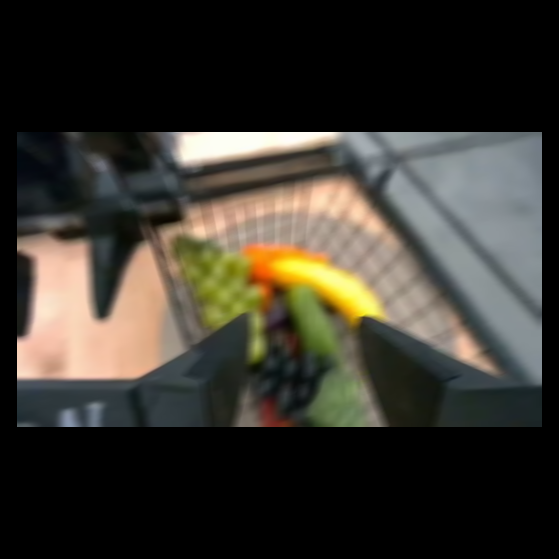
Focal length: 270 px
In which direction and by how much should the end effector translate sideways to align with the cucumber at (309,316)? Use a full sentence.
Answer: With respect to the gripper tips, the lateral displacement of the cucumber at (309,316) is 2.0 cm right.
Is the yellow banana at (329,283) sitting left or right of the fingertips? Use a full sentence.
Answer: In this image, the yellow banana at (329,283) sits on the gripper's right.
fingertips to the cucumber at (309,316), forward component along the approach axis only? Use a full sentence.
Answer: Along where the gripper points, the separation between its tips and the cucumber at (309,316) is 14.6 cm.
